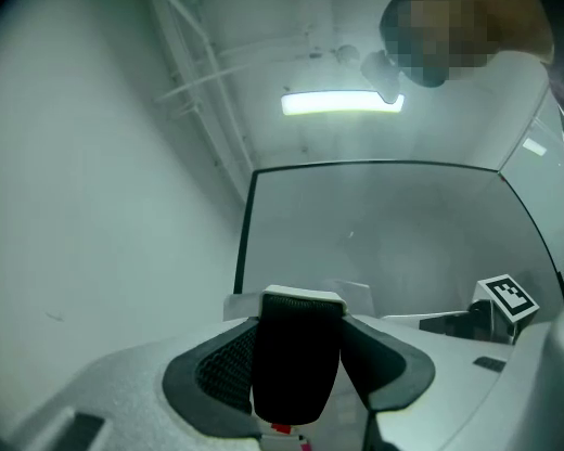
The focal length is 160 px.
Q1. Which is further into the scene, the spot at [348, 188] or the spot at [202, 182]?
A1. The spot at [202, 182] is the more distant one.

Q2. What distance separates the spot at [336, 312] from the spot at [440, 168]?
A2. It comes to 72.6 cm.

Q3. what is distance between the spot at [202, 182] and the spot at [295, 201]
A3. My estimate is 201.4 cm.

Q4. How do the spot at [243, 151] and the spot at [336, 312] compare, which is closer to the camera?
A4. The spot at [336, 312], by the look of it.

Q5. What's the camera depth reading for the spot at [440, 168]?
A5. Somewhere near 44.7 cm.

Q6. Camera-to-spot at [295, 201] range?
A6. 44.4 cm.

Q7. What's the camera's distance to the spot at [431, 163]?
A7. Depth: 46.9 cm.

